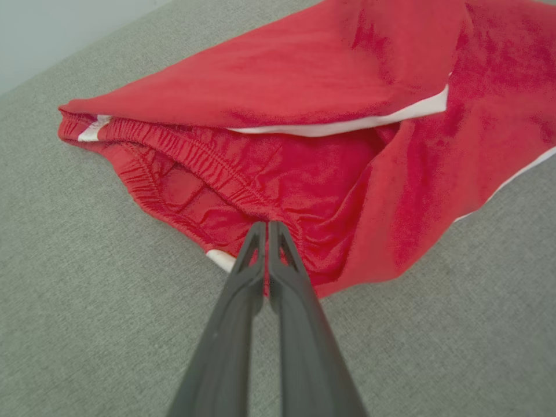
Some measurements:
**Check: the spot at pixel (80,263) nearer than 0.3 m to camera?**
Yes.

**Compute the norm of the vector from the spot at pixel (110,234) to the gathered red cloth at (357,145).**
0.156 m.

**Of the spot at pixel (555,94) and the spot at pixel (132,397), which has the smaller depth?**
The spot at pixel (132,397).

